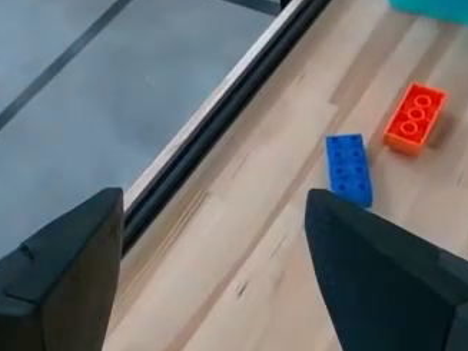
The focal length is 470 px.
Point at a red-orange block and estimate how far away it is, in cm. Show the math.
Location: (421, 106)
Edges: (396, 110), (431, 126)
Apparent span = √((431 − 396)² + (126 − 110)²) = 38 px
True span ≈ 3.1 cm
Depth = focal length × true span / apparent span = 470 × 3.1 / 38 = 38.3 cm
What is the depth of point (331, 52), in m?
0.497
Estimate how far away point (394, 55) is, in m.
0.473
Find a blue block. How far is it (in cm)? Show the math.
Location: (347, 158)
Edges: (330, 174), (368, 168)
Apparent span = √((368 − 330)² + (174 − 168)²) = 38 px
True span ≈ 3.1 cm
Depth = focal length × true span / apparent span = 470 × 3.1 / 38 = 38.3 cm
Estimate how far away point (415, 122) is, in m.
0.401
